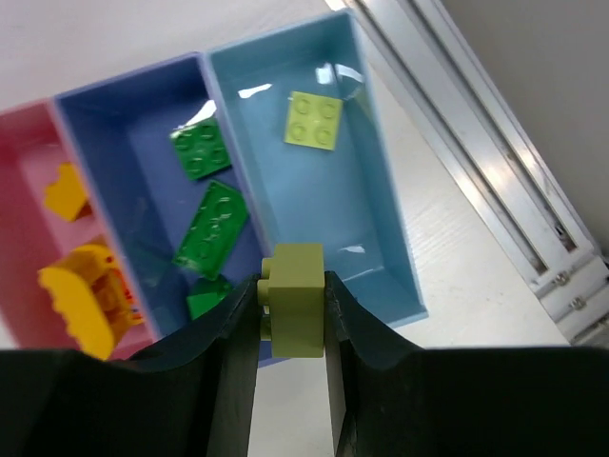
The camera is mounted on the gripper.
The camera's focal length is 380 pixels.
> Quick one: point (516, 200) or point (119, 60), which is farther out from the camera?
Point (516, 200)
> Which has the lower depth value, point (563, 242) or point (399, 69)?
Point (399, 69)
> In this picture, how far from the camera is point (537, 19)?
219 mm
> Is point (4, 256) nearer to the point the photo was taken from than point (419, 20)?
Yes
